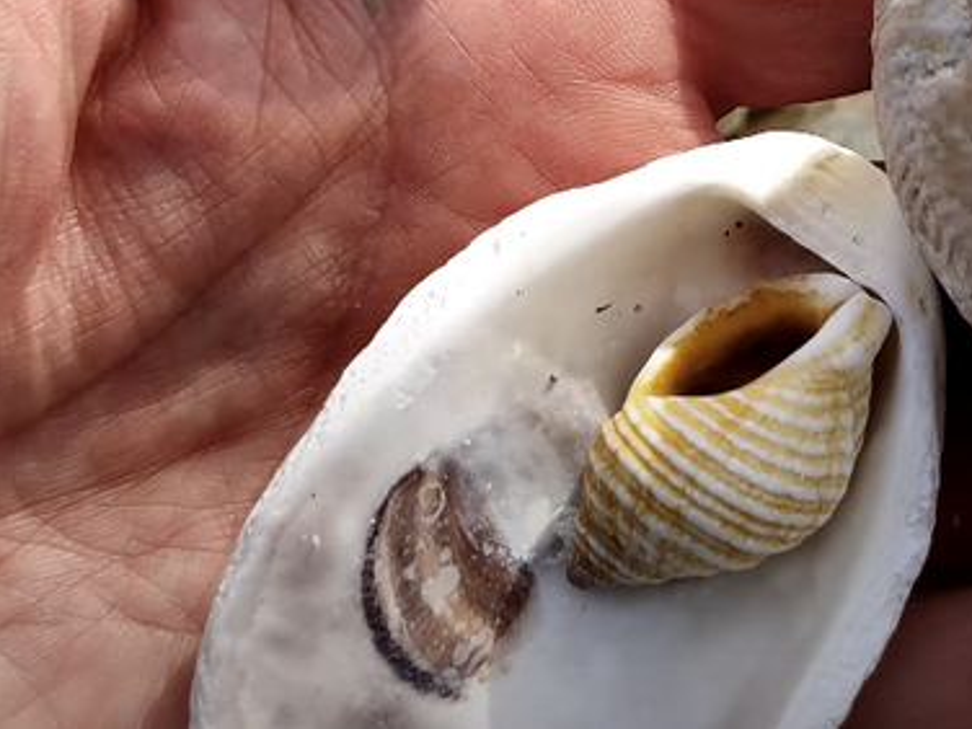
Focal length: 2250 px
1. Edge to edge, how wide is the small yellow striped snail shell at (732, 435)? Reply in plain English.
roughly 0.018 metres
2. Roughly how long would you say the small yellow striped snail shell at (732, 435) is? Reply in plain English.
0.030 metres, roughly.
